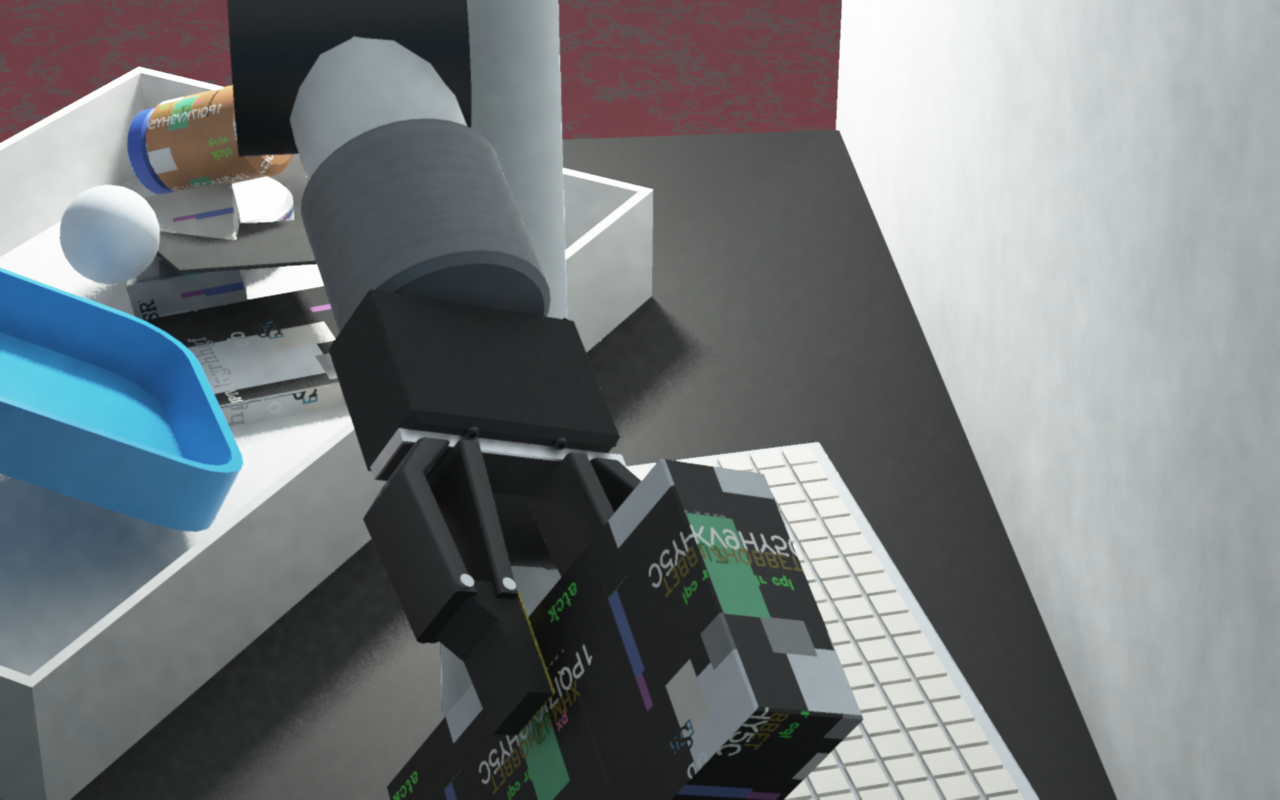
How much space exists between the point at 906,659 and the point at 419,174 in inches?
21.01

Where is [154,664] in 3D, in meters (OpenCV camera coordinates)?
(-0.235, 0.128, 1.287)

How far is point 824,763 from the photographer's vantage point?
4.109 feet

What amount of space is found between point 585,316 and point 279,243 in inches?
7.59

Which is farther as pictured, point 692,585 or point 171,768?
point 171,768

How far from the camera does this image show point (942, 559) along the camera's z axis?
143.6 cm

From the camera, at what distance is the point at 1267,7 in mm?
998

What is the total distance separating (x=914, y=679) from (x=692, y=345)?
0.383 m

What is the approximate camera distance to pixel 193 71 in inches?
147.66

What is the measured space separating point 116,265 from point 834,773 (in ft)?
1.873

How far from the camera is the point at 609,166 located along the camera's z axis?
1.868 m

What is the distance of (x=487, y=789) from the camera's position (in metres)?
0.804

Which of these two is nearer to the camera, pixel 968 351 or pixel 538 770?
pixel 538 770

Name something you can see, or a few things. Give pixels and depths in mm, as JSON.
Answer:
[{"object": "ball", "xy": [109, 234], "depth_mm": 1556}, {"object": "box", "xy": [664, 663], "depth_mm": 740}]

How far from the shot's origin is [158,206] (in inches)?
65.42

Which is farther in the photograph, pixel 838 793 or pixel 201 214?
pixel 201 214

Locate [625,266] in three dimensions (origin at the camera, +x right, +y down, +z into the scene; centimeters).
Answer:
(-0.9, -8.3, 165.3)

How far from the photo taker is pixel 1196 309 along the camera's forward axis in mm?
1102
